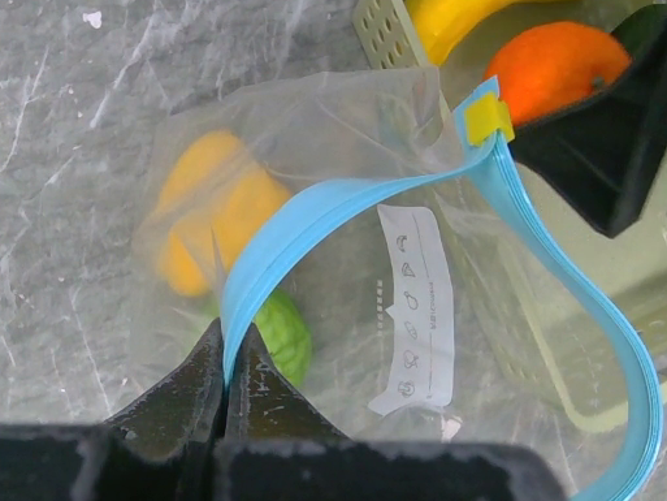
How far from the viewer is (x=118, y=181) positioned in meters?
0.344

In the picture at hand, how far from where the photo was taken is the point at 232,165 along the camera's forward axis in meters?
0.306

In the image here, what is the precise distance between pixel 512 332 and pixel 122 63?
0.291m

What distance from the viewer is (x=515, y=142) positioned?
0.996 feet

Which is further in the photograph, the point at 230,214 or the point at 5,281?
the point at 5,281

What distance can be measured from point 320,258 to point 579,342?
0.596 feet

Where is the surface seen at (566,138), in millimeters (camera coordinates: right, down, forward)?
(108, -52, 280)

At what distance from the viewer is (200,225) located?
0.296 metres

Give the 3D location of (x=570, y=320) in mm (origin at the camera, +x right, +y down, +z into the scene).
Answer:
(159, 48, 403)

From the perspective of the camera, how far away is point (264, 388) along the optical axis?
9.5 centimetres

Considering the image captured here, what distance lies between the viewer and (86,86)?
13.42 inches

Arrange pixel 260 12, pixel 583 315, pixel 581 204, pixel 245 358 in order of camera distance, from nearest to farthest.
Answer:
1. pixel 245 358
2. pixel 581 204
3. pixel 260 12
4. pixel 583 315

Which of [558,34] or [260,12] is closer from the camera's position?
[558,34]

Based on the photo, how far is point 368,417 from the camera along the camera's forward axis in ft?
1.235

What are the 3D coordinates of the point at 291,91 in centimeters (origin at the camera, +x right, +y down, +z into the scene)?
(-2.7, -10.1, 36.0)

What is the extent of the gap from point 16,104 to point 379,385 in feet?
0.970

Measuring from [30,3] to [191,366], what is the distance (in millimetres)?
334

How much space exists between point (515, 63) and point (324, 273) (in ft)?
0.539

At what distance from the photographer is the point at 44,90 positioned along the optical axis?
335mm

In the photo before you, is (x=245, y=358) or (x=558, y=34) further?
(x=558, y=34)

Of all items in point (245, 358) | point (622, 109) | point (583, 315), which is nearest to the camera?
point (245, 358)

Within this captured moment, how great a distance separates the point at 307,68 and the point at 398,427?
0.805 feet

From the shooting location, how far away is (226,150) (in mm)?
309
